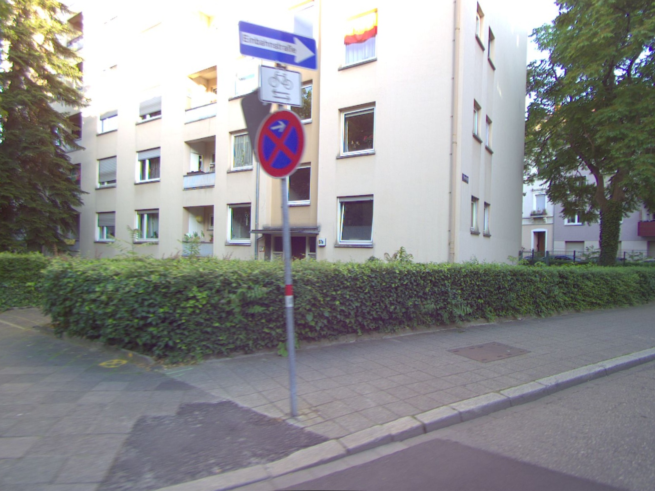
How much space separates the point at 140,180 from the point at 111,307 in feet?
51.8

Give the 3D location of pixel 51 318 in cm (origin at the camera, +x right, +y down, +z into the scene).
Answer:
(-452, 114, 650)

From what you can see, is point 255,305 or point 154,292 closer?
point 154,292

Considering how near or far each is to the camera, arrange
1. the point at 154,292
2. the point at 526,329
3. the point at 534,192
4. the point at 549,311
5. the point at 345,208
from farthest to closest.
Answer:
the point at 534,192 → the point at 345,208 → the point at 549,311 → the point at 526,329 → the point at 154,292

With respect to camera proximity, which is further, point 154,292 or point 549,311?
point 549,311

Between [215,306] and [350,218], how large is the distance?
10.2 metres

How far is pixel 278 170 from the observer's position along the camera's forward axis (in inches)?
143

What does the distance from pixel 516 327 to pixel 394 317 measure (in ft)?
8.07

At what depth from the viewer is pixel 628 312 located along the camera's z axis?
9955mm

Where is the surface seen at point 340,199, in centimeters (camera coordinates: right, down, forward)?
(42, -146, 1337)

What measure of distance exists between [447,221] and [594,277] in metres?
4.24

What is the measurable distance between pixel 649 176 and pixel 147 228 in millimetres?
20072

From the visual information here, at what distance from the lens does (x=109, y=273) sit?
515 centimetres

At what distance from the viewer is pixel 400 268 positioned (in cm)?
689

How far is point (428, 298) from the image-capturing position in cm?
734

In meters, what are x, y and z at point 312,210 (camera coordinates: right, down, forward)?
(-0.52, -1.16, 14.01)

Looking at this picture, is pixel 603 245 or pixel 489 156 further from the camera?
pixel 603 245

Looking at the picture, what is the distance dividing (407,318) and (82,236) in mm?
21534

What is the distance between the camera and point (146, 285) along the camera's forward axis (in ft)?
15.7

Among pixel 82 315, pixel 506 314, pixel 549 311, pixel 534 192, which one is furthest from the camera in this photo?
pixel 534 192

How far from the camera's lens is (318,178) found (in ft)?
44.4

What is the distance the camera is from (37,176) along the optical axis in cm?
1787

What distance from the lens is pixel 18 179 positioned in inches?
682
